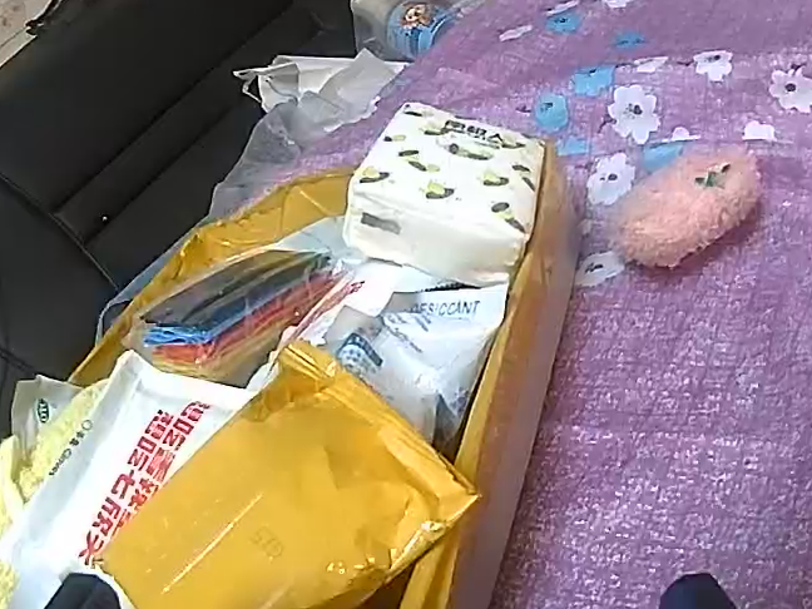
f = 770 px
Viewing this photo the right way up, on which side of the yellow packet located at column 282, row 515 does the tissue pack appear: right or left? right
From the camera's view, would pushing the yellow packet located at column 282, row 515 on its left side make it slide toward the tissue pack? yes
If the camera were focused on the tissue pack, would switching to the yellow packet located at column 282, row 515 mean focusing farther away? no
